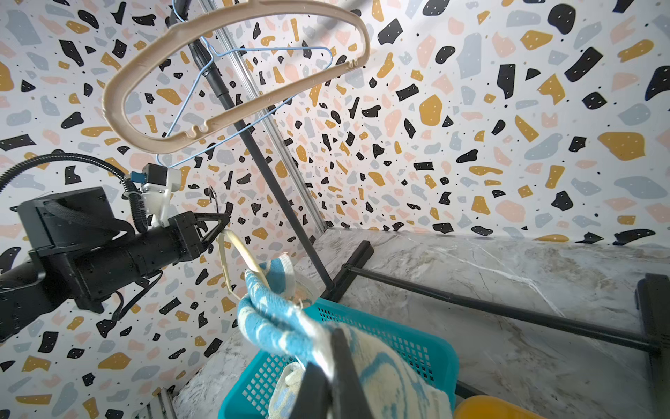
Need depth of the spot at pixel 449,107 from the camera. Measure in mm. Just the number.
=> 515
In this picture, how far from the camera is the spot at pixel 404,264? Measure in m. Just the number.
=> 0.658
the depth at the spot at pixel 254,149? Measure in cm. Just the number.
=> 49.8
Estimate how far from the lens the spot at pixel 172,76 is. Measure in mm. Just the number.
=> 724
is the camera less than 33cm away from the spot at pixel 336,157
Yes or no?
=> no
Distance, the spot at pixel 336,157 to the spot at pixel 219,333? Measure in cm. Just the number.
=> 68.2
